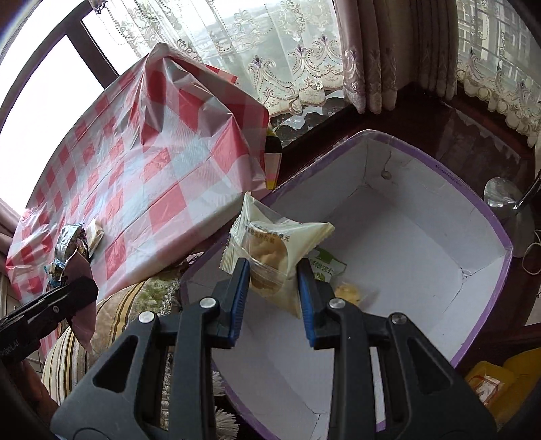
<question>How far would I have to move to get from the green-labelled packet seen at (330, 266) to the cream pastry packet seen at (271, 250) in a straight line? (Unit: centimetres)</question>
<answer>17.1 centimetres</answer>
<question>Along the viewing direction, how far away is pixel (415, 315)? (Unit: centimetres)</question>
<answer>20.1 centimetres</answer>
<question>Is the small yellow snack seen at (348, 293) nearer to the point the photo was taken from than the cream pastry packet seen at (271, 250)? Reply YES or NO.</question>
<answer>NO</answer>
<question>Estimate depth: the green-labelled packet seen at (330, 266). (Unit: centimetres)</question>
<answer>26.1 centimetres</answer>
